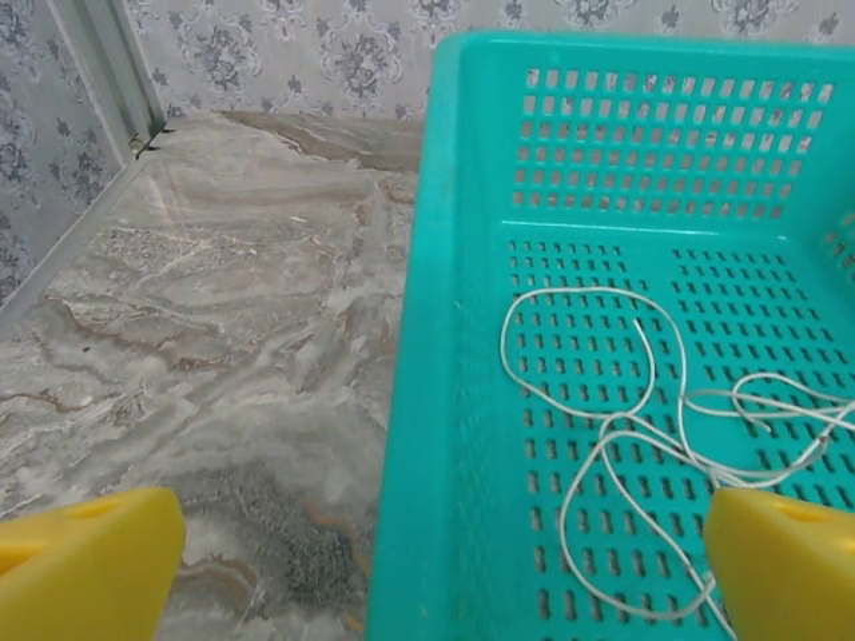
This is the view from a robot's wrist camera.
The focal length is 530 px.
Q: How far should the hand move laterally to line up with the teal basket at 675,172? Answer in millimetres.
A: 137 mm right
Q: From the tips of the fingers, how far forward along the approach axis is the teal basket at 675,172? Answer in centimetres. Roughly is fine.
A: 25 cm
